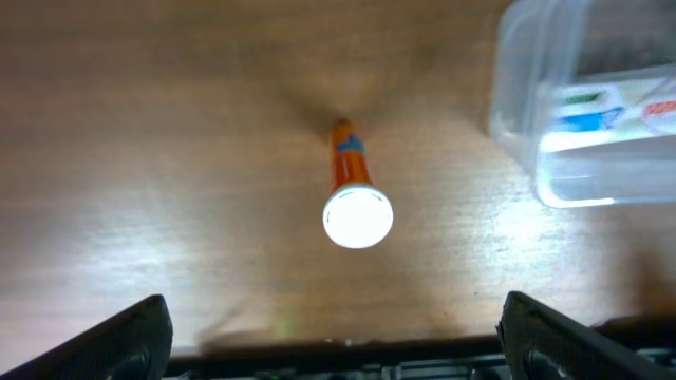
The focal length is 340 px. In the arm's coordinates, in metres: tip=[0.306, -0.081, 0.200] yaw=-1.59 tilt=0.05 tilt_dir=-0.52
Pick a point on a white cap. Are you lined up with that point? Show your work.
White cap: pixel (357, 209)
Where the gripper would land: (334, 194)
Offset right in the picture ≈ 0.011 m
Offset up in the picture ≈ -0.008 m
Picture right, in the arm's axes = (cos(yaw), sin(yaw)) = (cos(-1.59), sin(-1.59)) = (-0.019, -1.000)
Picture up, in the arm's axes = (-sin(yaw), cos(yaw)) = (1.000, -0.019)
Move = offset right × picture right + offset up × picture up = 0.011 × (-0.019, -1.000) + (-0.008) × (1.000, -0.019) = (-0.008, -0.011) m
Goal = tip + move = (0.306, -0.081) + (-0.008, -0.011) = (0.298, -0.092) m
Distance to move = √((-0.008)² + (-0.011)²) = 0.014 m
Lined up (within 0.02 m)? 0.014 < 0.02, so yes
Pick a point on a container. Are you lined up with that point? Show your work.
Container: pixel (583, 107)
Where the gripper would land: (334, 194)
Offset right in the picture ≈ 0.188 m
Offset up in the picture ≈ 0.026 m
Picture right, in the arm's axes = (cos(yaw), sin(yaw)) = (cos(-1.59), sin(-1.59)) = (-0.019, -1.000)
Picture up, in the arm's axes = (-sin(yaw), cos(yaw)) = (1.000, -0.019)
Move = offset right × picture right + offset up × picture up = 0.188 × (-0.019, -1.000) + 0.026 × (1.000, -0.019) = (0.022, -0.188) m
Goal = tip + move = (0.306, -0.081) + (0.022, -0.188) = (0.328, -0.269) m
Distance to move = √(0.022² + (-0.188)²) = 0.189 m
Lined up (within 0.02 m)? 0.189 ≥ 0.02, so no
